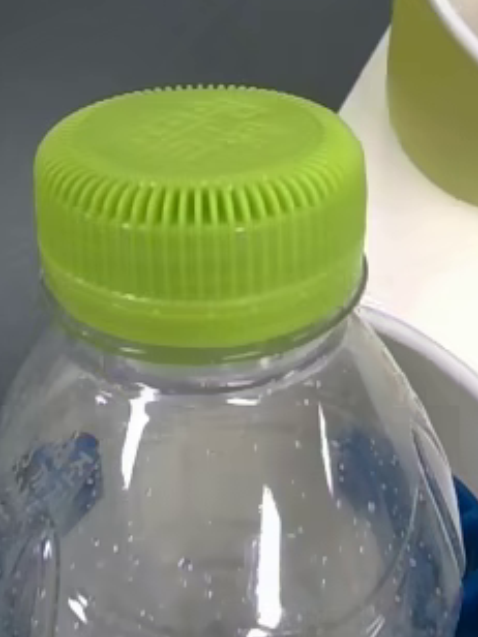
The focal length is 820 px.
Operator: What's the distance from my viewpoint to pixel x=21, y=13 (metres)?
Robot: Roughly 1.24 m.
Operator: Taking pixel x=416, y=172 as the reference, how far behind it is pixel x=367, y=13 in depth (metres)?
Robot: Roughly 0.72 m.
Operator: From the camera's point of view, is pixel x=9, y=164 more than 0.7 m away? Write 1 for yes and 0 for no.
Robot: 1
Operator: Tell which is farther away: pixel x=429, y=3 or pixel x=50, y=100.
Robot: Pixel x=50, y=100.
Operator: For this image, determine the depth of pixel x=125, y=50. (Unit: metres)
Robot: Roughly 1.23 m.
